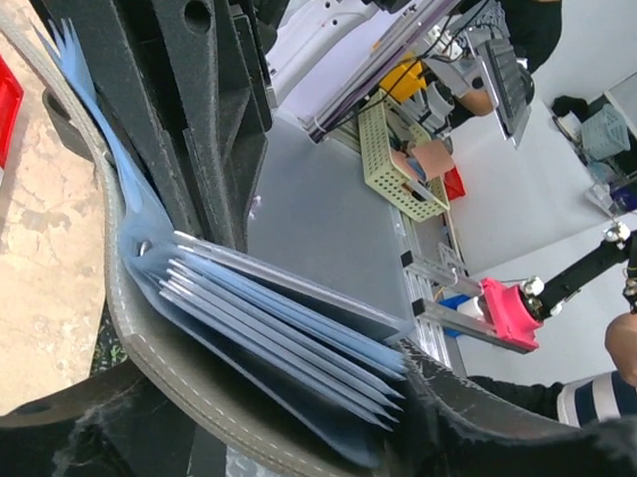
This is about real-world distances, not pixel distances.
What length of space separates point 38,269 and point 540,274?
260.8cm

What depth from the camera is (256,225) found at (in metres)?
0.677

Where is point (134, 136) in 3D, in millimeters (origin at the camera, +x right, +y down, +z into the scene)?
(-49, -27, 118)

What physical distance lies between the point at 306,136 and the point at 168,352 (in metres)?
0.860

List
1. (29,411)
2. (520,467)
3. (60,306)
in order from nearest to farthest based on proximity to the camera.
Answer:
(520,467), (29,411), (60,306)

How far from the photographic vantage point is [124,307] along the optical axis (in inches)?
3.57

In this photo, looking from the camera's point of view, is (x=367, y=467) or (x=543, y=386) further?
(x=543, y=386)

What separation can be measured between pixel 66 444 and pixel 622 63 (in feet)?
11.143

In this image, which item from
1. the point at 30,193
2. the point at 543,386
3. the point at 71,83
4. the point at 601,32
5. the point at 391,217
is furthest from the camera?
the point at 601,32

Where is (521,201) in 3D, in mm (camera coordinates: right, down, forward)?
(1296, -235, 2823)

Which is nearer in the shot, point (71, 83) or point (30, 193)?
point (71, 83)

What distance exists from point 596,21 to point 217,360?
3095mm

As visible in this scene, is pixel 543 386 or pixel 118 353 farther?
pixel 543 386

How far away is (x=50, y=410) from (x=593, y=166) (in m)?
3.168

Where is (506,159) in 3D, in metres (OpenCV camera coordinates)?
(1.273, -0.533, 3.000)

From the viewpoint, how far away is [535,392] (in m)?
1.116

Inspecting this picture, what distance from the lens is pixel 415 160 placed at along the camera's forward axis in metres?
0.987

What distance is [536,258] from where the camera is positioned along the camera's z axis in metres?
2.580

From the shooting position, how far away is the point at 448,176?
3.211 metres

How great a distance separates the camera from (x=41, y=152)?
0.508 meters

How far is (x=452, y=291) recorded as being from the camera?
39.01 inches

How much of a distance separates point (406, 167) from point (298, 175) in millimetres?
264

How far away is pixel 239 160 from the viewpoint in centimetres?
17.7
